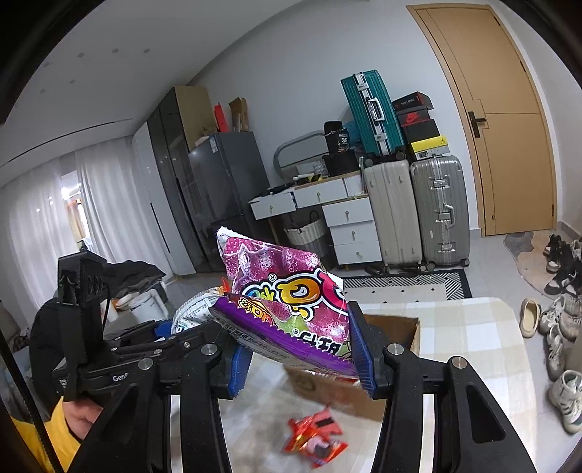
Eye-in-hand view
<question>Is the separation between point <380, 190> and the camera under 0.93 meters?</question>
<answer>No.</answer>
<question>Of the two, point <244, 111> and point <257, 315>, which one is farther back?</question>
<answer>Point <244, 111>.</answer>
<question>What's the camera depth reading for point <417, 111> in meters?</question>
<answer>1.17 meters.</answer>
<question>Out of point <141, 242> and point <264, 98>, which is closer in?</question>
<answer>Point <264, 98>.</answer>
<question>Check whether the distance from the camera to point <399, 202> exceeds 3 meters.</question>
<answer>No.</answer>
